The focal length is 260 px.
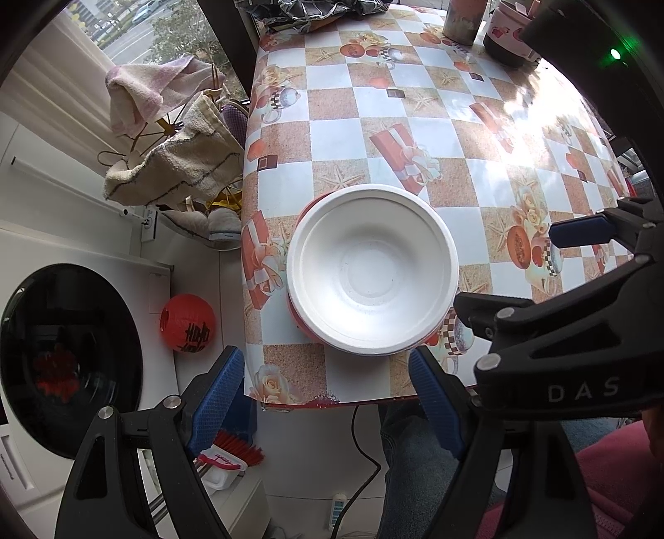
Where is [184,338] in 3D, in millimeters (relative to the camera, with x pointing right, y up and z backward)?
(-411, -163, -646)

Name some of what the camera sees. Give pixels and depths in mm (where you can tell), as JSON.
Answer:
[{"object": "worn cylindrical cup", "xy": [463, 18]}, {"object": "white washing machine", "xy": [70, 353]}, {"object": "red paper lantern", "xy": [188, 324], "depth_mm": 652}, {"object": "rack", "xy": [169, 127], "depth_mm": 397}, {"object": "white foam bowl", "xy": [372, 270], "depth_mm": 225}, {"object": "pink-flowered lid", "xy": [508, 35]}]

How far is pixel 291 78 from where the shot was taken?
27.9 cm

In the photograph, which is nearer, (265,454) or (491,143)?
(491,143)

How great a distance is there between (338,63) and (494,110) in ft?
0.811

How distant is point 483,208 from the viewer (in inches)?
9.53

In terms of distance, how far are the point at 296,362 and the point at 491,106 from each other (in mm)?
441

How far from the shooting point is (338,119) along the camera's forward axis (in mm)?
270

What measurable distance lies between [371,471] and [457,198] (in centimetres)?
89.7

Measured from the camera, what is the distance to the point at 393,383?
23.1 cm

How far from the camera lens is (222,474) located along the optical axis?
1.846ft

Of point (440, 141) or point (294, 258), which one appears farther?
point (440, 141)

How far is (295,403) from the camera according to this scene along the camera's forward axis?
23.6cm

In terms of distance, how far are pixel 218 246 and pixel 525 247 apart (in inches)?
31.91

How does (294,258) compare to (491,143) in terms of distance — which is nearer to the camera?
(294,258)

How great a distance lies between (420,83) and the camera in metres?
0.267

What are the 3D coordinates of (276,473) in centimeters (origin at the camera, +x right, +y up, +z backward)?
(-18.5, -71.8, -75.0)

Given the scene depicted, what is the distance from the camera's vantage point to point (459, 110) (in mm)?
257
